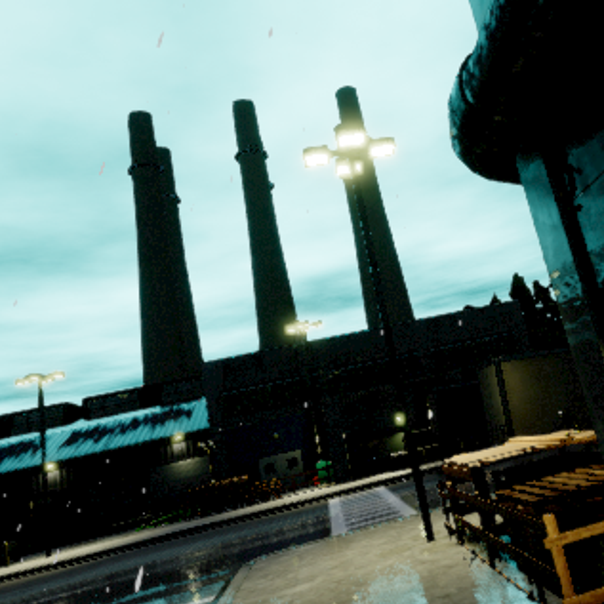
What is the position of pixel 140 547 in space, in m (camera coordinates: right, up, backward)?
(-7.41, -11.70, -33.15)

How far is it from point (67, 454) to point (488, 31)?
48.5 m

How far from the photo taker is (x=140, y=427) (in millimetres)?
51386

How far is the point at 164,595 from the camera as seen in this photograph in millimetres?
18101

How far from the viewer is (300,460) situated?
4627cm

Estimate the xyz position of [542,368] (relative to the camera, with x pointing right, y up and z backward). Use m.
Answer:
(8.00, -2.22, -19.48)

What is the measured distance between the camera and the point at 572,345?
800cm

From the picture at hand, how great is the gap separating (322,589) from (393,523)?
6.21m

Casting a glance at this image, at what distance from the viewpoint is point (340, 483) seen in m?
37.8

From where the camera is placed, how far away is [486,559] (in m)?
11.1

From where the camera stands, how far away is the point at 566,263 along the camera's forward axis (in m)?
7.66

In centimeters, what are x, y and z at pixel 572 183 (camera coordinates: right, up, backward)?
(345, 150, -719)

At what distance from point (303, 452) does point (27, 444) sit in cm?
2184

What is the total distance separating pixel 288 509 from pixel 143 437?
19227 mm

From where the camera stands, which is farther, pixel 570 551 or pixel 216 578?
pixel 216 578

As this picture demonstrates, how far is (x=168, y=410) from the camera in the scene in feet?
177

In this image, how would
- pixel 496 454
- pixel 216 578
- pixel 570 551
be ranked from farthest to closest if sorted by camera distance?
pixel 216 578 → pixel 496 454 → pixel 570 551

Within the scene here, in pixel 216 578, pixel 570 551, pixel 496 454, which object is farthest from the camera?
pixel 216 578

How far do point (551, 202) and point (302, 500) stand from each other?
28.4 meters

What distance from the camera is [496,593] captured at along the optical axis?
29.7ft

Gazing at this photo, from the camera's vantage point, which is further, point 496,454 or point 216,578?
point 216,578

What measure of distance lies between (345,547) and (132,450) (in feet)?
134
